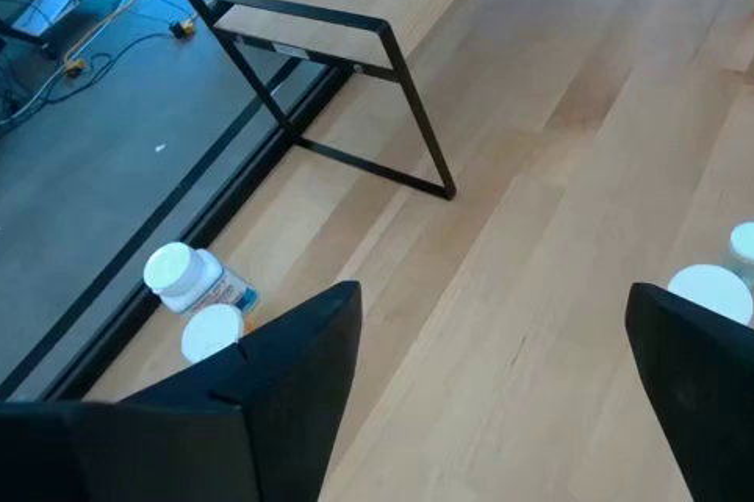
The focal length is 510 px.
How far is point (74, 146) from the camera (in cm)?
218.0
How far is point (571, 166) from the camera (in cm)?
43.8
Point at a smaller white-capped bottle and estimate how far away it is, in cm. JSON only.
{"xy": [753, 243], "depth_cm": 30.0}
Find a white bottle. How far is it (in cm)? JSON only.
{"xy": [186, 276], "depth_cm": 37.8}
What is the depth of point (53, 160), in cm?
216.6
